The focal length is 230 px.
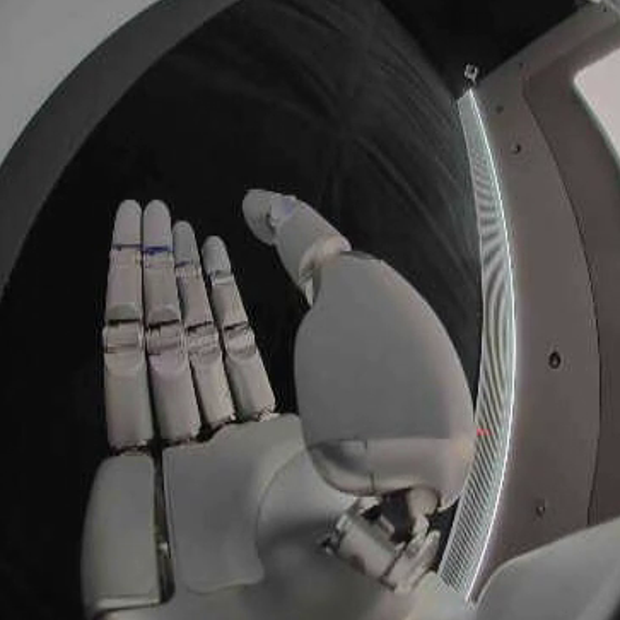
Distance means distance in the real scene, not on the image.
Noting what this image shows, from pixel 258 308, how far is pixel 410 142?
124.6 cm

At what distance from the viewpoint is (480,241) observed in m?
1.678

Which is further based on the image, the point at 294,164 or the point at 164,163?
the point at 294,164

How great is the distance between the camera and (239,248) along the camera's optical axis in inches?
21.41

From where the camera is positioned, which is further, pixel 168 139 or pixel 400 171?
pixel 400 171

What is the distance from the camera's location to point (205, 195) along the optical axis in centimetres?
50.1

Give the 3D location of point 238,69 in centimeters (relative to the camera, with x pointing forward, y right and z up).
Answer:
(57.7, -22.0, 64.5)

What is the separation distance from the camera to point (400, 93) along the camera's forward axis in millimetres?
1260

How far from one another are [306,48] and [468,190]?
1.724 metres

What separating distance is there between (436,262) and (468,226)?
0.771m

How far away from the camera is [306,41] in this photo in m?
0.790

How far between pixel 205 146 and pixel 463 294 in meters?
1.495

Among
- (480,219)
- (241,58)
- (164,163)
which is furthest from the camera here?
(480,219)

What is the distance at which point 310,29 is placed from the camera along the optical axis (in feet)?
2.699

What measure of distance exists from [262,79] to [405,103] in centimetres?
115.7

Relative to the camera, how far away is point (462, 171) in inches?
67.36

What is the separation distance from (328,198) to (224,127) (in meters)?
0.378

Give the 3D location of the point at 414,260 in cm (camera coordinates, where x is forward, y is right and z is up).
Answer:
(100.0, 47.9, 17.2)

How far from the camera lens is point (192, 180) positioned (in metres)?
0.481

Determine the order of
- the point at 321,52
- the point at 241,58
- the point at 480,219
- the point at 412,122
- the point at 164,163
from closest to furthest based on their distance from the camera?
the point at 164,163, the point at 241,58, the point at 321,52, the point at 412,122, the point at 480,219

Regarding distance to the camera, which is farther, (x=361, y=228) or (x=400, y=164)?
(x=400, y=164)

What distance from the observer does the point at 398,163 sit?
1051 mm

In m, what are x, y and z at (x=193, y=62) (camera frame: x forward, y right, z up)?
(0.489, -0.343, 0.619)
